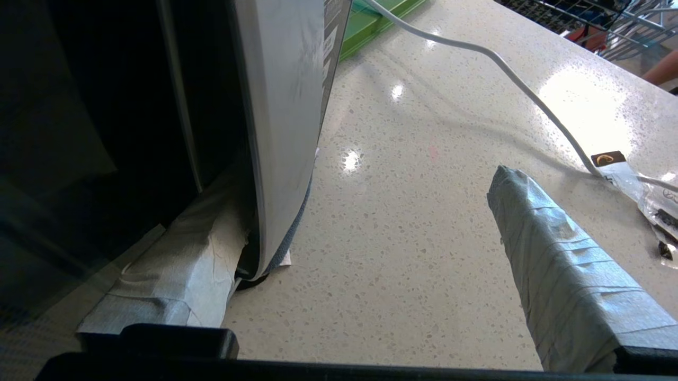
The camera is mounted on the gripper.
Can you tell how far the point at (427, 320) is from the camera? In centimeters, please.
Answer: Maybe 26.5 centimeters.
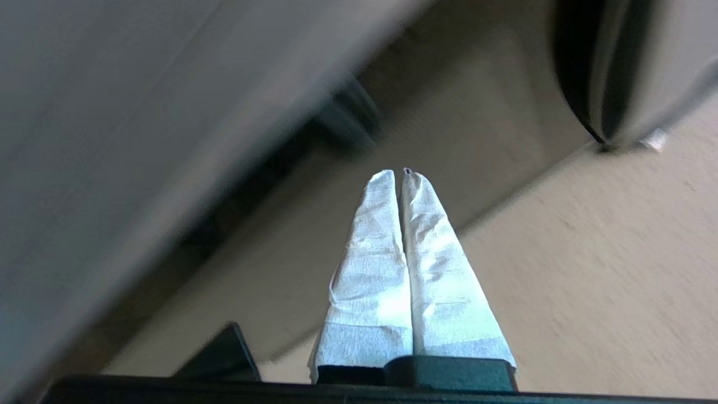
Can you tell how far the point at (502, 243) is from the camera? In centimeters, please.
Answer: Maybe 31.1 centimeters.
